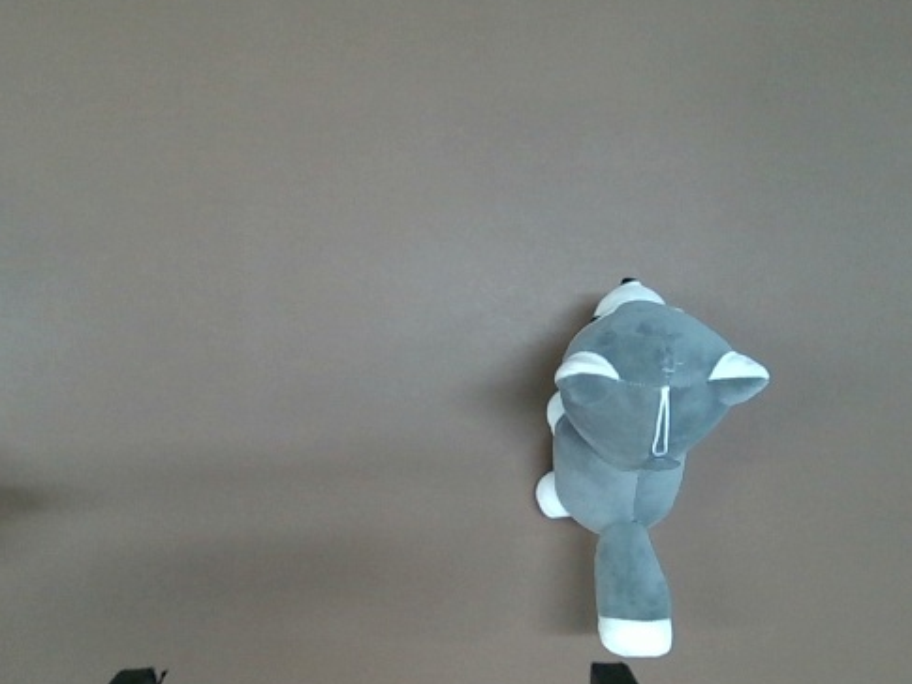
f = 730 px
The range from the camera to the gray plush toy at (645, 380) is 469 mm.
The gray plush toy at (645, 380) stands 152 mm high.
